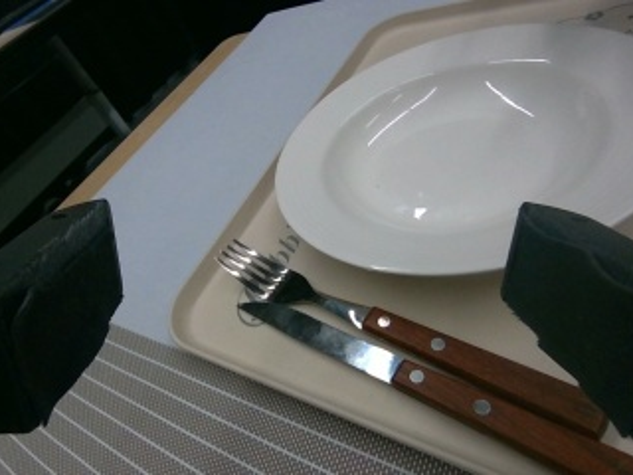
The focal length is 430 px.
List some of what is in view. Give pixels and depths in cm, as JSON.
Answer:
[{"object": "fork", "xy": [277, 278], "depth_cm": 26.3}]

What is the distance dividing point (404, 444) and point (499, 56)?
0.817 ft

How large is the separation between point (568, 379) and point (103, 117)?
78.48 inches

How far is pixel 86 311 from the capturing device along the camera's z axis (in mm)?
75

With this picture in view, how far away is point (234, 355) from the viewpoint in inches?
9.25

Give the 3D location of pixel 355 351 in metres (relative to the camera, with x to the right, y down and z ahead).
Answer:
(0.018, 0.055, 0.209)

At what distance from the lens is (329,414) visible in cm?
19.9

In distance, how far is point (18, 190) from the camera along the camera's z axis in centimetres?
155.4

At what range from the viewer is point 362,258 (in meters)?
0.208

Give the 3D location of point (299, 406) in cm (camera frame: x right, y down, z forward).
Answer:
(-0.8, 8.1, 20.6)

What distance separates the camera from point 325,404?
0.619ft

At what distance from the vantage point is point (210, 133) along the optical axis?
1.442 feet

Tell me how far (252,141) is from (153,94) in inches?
74.67

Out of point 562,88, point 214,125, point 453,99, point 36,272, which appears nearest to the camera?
point 36,272

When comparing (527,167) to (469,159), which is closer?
(527,167)

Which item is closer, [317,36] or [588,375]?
[588,375]

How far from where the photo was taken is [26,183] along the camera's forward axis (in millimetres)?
1578

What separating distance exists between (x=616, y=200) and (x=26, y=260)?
20.9 centimetres
